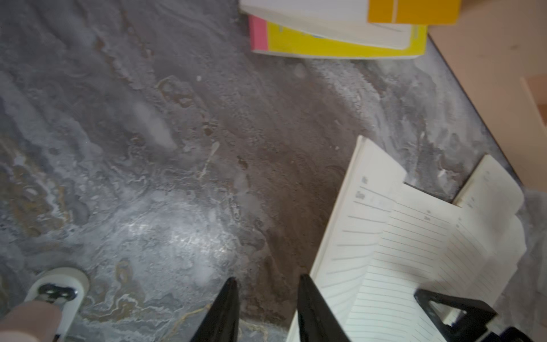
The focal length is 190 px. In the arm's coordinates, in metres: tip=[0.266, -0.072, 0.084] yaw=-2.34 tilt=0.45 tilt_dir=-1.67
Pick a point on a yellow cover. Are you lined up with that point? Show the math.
Yellow cover: at (418, 12)
Spot straight below the gripper: (239, 224)
Error right in the picture ≈ 0.113 m
Error up in the picture ≈ 0.140 m
Picture right, in the arm's axes = (cos(yaw), sin(yaw)) = (cos(-2.34), sin(-2.34)) = (-0.696, -0.718)
Picture up, in the arm's axes = (-sin(yaw), cos(yaw)) = (0.718, -0.696)
Move = error right * picture right + error up * picture up = 0.113 * (-0.696, -0.718) + 0.140 * (0.718, -0.696) = (0.022, -0.179) m
New position = tip + move = (0.266, -0.072) + (0.022, -0.179) = (0.288, -0.251) m
Length of the move = sqrt(0.022^2 + (-0.179)^2) = 0.180 m
Lined up (within 0.02 m)? 0.180 >= 0.02, so no
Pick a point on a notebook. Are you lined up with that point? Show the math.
Notebook: at (403, 241)
Spot straight below the gripper: (239, 224)
Error right in the picture ≈ 0.194 m
Error up in the picture ≈ -0.050 m
Picture right, in the arm's axes = (cos(yaw), sin(yaw)) = (cos(-2.34), sin(-2.34)) = (-0.696, -0.718)
Picture up, in the arm's axes = (-sin(yaw), cos(yaw)) = (0.718, -0.696)
Move = error right * picture right + error up * picture up = 0.194 * (-0.696, -0.718) + (-0.050) * (0.718, -0.696) = (-0.171, -0.104) m
New position = tip + move = (0.266, -0.072) + (-0.171, -0.104) = (0.095, -0.176) m
Length of the move = sqrt((-0.171)^2 + (-0.104)^2) = 0.200 m
Lined up (within 0.02 m)? 0.200 >= 0.02, so no
